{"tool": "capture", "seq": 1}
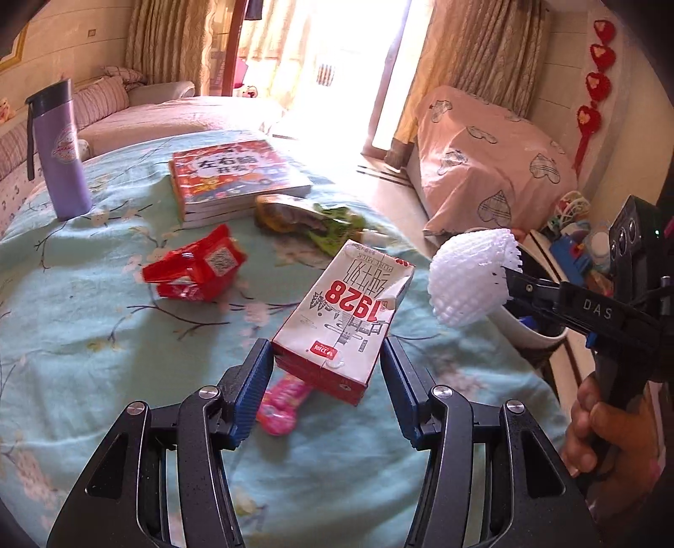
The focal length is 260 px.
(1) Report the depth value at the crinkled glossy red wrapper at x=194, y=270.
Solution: ~16.2 cm
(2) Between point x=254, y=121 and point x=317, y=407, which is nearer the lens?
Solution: point x=317, y=407
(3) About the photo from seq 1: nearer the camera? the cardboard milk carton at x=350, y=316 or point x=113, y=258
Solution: the cardboard milk carton at x=350, y=316
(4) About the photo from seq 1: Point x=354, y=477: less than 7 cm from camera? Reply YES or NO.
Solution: NO
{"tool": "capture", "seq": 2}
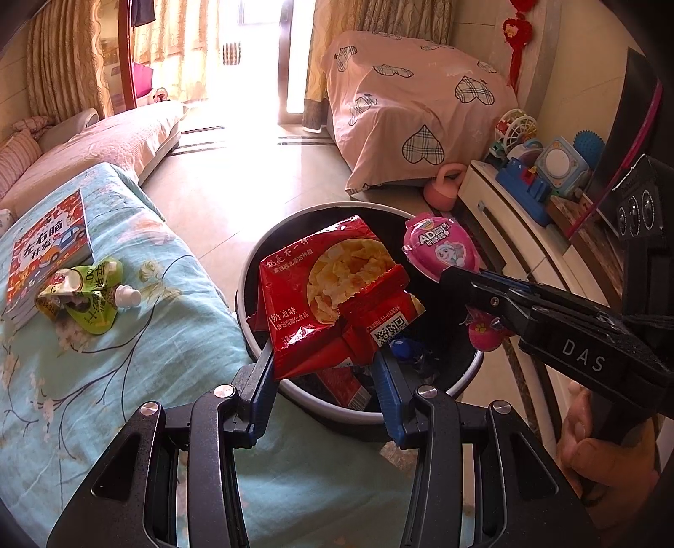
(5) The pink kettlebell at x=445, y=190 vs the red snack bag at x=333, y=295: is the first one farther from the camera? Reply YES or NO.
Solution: YES
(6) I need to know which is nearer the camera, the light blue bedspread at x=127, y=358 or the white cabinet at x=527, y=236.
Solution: the light blue bedspread
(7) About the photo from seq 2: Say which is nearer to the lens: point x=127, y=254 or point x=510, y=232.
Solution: point x=127, y=254
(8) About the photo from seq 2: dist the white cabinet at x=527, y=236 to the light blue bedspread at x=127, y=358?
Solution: ~103.9 cm
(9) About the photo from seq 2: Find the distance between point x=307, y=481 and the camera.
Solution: ~11.8 cm
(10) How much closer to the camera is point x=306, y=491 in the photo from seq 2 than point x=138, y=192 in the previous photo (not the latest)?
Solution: 16.3 cm
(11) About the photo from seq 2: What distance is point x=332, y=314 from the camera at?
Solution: ~10.6 cm
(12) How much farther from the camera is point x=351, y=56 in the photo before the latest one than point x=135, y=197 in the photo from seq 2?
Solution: 201.7 cm
